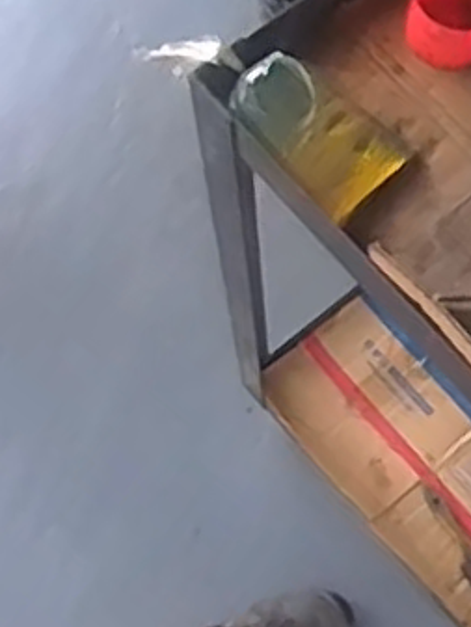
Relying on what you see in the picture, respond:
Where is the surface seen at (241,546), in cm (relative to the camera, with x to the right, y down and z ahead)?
(0.8, 33.8, 151.9)

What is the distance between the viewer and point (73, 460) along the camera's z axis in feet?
5.205

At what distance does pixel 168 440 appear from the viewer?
158.0 centimetres

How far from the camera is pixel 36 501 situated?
62.08 inches

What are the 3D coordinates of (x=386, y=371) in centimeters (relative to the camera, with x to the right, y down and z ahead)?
(21.8, 8.4, 150.5)

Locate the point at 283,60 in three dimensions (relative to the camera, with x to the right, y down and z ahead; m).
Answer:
(0.035, -0.183, 0.753)

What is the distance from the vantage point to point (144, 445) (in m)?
1.585

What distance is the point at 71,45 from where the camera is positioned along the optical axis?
5.972ft

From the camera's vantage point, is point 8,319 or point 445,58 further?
point 8,319

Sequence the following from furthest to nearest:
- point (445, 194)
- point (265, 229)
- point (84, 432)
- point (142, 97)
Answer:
point (142, 97) → point (84, 432) → point (265, 229) → point (445, 194)

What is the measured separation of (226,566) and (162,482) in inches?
6.17

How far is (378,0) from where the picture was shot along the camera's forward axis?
0.824 meters

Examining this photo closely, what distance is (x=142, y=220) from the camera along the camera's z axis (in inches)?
65.79

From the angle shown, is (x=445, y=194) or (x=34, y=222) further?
(x=34, y=222)

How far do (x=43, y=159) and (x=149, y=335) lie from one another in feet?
1.208

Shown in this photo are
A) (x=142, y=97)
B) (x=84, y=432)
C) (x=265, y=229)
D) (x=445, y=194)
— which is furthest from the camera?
(x=142, y=97)

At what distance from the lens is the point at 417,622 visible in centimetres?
144.6

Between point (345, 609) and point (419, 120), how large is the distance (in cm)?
84.7

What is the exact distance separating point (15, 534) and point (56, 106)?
710mm

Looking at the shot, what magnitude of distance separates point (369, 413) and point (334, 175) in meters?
0.770

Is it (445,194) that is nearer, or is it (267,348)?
(445,194)

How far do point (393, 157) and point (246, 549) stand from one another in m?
0.886

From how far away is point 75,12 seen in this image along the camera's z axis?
1838 mm
